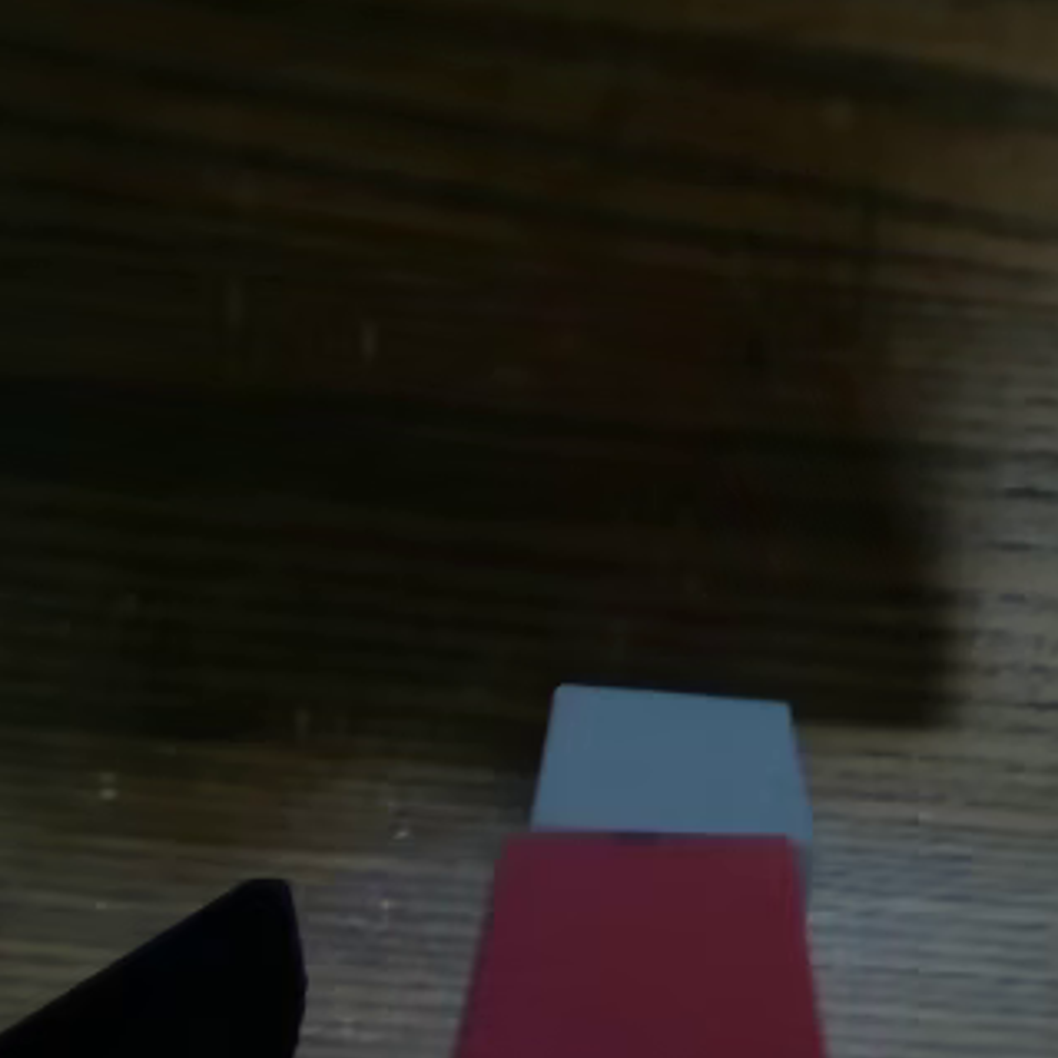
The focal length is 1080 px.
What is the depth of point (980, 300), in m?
0.106
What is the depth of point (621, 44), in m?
0.097
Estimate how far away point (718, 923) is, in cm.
8.6
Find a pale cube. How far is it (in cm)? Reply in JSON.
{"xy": [678, 764], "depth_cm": 10.7}
